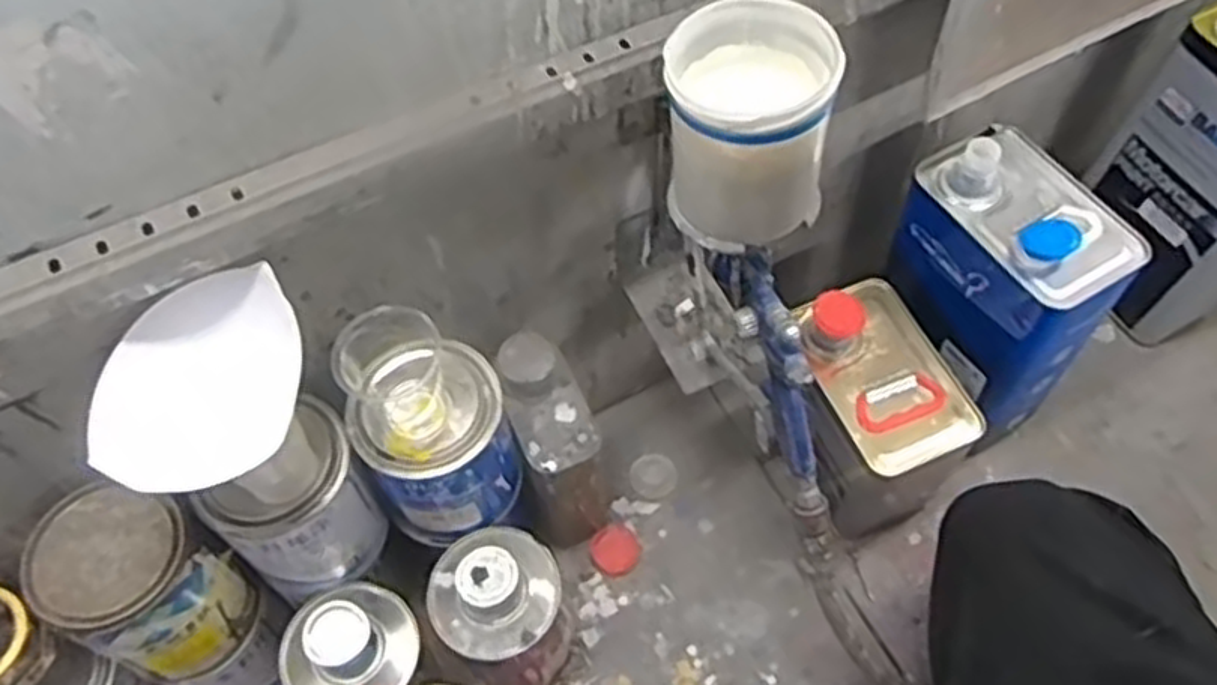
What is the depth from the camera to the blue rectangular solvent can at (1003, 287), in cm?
83.7
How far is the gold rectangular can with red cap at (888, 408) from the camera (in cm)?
85.1
